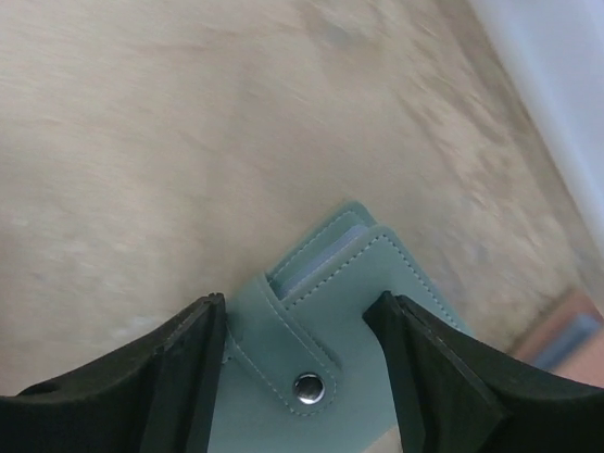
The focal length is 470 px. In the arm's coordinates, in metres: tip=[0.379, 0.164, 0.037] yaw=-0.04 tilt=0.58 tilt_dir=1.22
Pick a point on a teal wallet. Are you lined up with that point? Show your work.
Teal wallet: pixel (336, 353)
Going straight down, the gripper lands at: (302, 317)
Offset right in the image ≈ 0.011 m
Offset up in the image ≈ -0.013 m
Image right, in the arm's axes = (cos(yaw), sin(yaw)) = (cos(-0.04), sin(-0.04)) = (0.999, -0.040)
Image up, in the arm's axes = (-sin(yaw), cos(yaw)) = (0.040, 0.999)
Move = offset right · image right + offset up · image up = 0.011 · (0.999, -0.040) + (-0.013) · (0.040, 0.999) = (0.010, -0.013) m
Goal = tip + move = (0.379, 0.164) + (0.010, -0.013) = (0.389, 0.151) m
Length of the move = √(0.010² + (-0.013)²) = 0.016 m
Lined up (within 0.02 m)? 0.016 < 0.02, so yes
